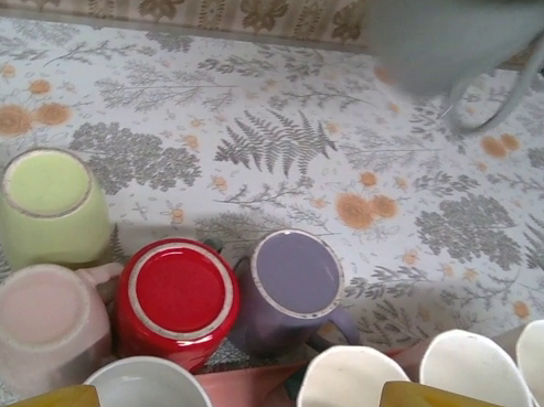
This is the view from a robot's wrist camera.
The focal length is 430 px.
Reading the picture like a line of English text, which of the purple mug @ (290, 278) or the cream mug @ (53, 220) would you reach last?
(a) the purple mug (b) the cream mug
-> (a) the purple mug
In the image, which direction should the purple mug @ (290, 278) be nudged to increase its distance from the pink mug @ (48, 327), left or right?
(a) left (b) right
-> (b) right
From the camera's view, does the cream mug @ (53, 220) add to the count of things on the gripper's left side?
(a) yes (b) no
-> (a) yes
In a sideways sweep starting at the far right edge of the camera view, does the gripper line up with the pink mug @ (48, 327) after or before its current spot?
(a) after (b) before
-> (a) after
